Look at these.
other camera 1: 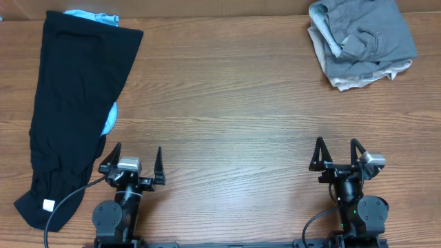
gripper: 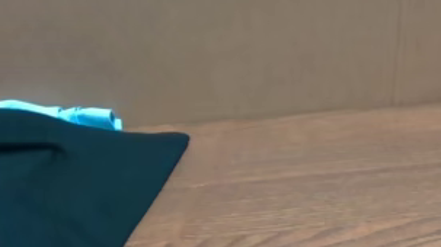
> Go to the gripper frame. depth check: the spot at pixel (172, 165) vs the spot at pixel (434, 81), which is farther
the spot at pixel (434, 81)
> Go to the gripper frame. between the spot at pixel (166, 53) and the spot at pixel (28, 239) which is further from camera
the spot at pixel (166, 53)
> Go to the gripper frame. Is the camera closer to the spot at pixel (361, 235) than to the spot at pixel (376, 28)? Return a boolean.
true
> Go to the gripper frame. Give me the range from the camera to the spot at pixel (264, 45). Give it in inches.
22.8 inches
